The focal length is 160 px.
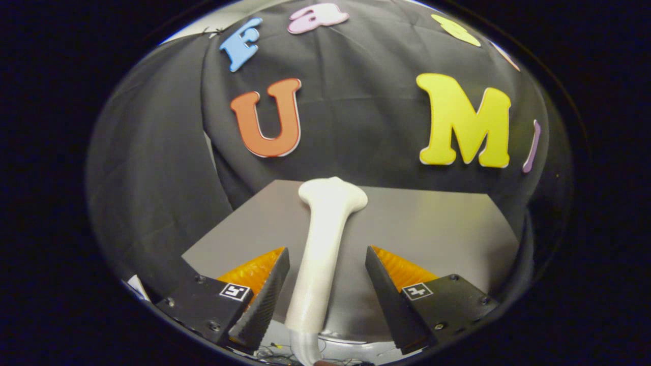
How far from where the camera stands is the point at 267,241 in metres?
0.180

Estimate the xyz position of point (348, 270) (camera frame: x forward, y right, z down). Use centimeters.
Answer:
(14.1, 1.8, 9.6)

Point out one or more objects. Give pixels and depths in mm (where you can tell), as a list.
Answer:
- black cloth wall [356, 111]: 420 mm
- white garment steamer [325, 239]: 147 mm
- grey table [437, 229]
- white scrap [136, 285]

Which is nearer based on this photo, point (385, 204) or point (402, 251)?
point (402, 251)

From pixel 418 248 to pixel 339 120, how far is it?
424 millimetres

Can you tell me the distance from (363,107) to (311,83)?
0.179 m

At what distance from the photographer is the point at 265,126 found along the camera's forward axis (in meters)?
0.495

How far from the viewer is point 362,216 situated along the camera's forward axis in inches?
8.57

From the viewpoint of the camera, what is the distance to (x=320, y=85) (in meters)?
0.395

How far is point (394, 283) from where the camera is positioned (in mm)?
78

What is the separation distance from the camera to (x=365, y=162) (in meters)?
0.490

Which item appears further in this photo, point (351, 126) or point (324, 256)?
point (351, 126)

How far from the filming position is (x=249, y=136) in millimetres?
520

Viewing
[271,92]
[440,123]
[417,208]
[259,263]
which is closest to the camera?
[259,263]

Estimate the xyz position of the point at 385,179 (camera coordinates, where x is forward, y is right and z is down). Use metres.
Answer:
(0.496, 0.173, -0.022)

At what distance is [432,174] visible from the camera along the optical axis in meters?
0.439

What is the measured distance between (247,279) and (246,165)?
577 millimetres

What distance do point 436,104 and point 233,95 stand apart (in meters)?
0.677
